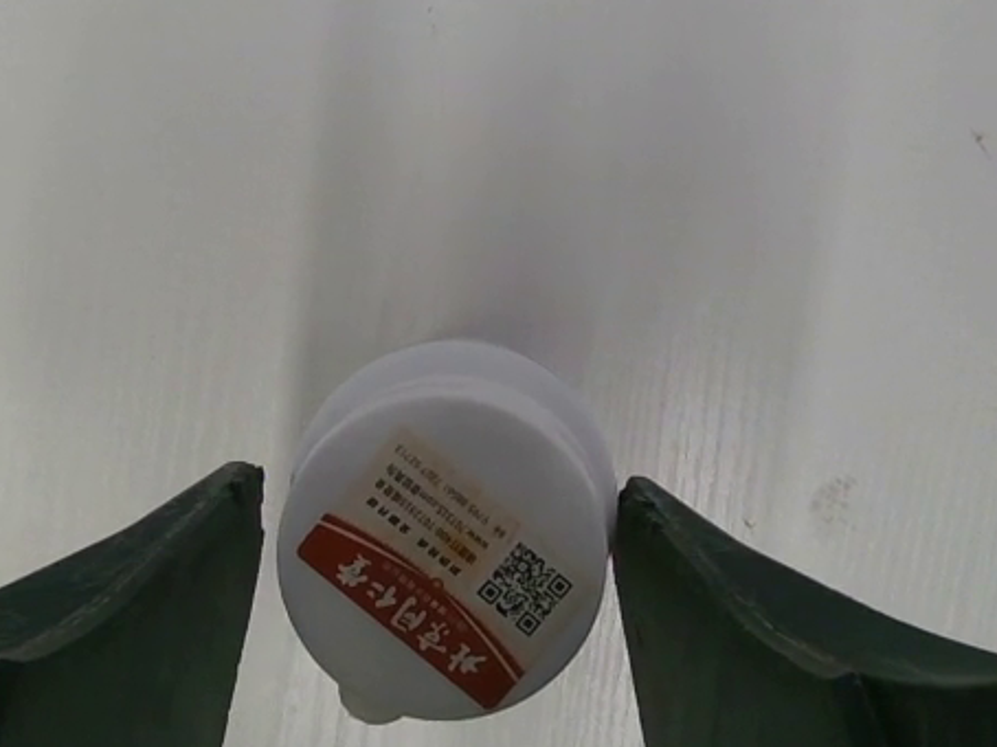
In this image, how far are the gripper's fingertips from the small white bottle?
Options: 145 mm | 50 mm | 71 mm | 102 mm
-> 50 mm
